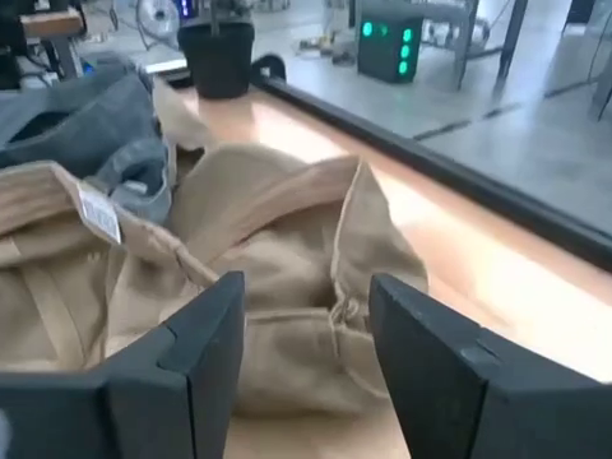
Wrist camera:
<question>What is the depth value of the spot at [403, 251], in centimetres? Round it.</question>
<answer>24</answer>
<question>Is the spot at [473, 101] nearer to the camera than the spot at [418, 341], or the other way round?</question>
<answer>spot at [418, 341]</answer>
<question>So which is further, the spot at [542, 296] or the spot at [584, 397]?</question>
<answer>spot at [542, 296]</answer>
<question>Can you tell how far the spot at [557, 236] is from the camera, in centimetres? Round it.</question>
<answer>34</answer>
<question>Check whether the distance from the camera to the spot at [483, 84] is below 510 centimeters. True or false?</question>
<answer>true</answer>
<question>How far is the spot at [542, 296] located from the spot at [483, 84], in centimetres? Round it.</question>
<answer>352</answer>
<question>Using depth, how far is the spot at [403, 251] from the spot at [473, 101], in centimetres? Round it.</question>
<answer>323</answer>
